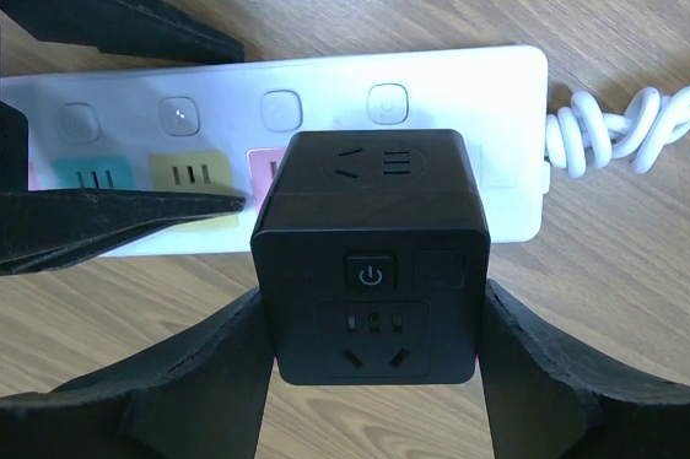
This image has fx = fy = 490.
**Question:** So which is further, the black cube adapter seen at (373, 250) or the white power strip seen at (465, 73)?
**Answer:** the white power strip

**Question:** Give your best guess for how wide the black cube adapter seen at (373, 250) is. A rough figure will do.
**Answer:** 0.06 metres

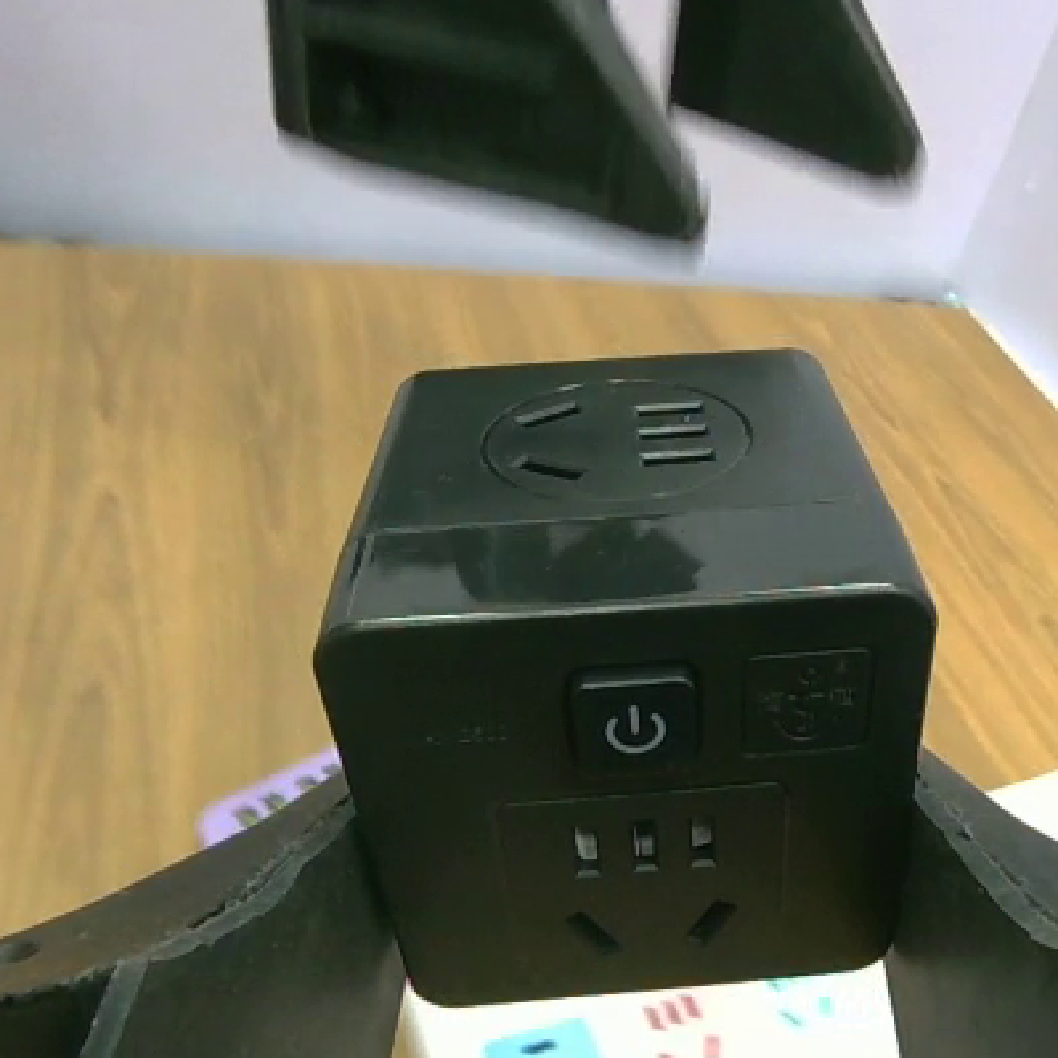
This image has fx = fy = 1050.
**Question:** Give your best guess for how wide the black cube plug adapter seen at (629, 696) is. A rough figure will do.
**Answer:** 0.06 metres

